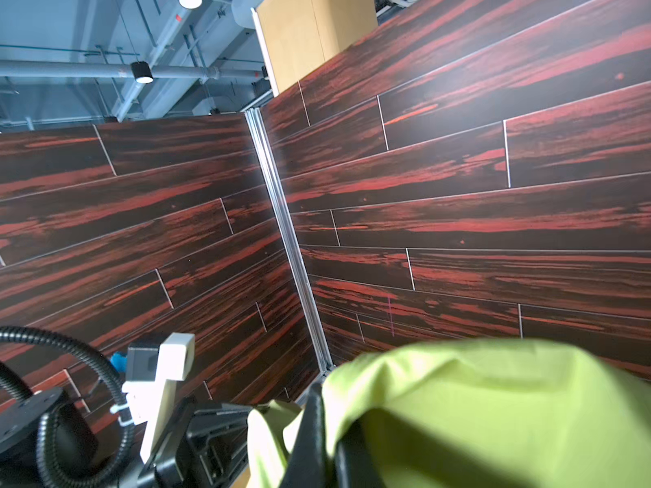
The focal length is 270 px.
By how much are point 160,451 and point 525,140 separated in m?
0.605

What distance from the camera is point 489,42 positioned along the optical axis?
428mm

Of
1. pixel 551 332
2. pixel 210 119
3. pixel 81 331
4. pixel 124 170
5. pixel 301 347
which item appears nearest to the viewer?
pixel 551 332

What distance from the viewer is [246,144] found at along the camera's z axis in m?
0.890

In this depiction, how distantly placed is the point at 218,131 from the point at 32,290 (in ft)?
1.824

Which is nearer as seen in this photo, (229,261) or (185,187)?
(185,187)

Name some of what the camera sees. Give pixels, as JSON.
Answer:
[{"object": "jacket", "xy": [499, 401]}]

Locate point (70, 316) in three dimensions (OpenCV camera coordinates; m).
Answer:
(-0.548, 0.146, 0.590)

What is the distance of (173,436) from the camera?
0.234 meters

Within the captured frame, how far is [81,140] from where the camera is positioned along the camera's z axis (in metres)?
0.600

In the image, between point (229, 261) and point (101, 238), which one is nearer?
point (101, 238)

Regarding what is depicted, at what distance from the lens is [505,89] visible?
1.436 ft

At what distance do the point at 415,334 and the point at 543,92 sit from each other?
581 millimetres

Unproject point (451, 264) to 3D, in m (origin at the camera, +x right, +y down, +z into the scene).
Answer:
(0.285, 0.043, 0.613)

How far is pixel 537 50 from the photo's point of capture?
396mm

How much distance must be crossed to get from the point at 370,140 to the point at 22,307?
0.789 meters

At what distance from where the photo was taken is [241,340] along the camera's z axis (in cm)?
88.1

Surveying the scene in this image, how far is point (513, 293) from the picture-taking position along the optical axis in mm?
548
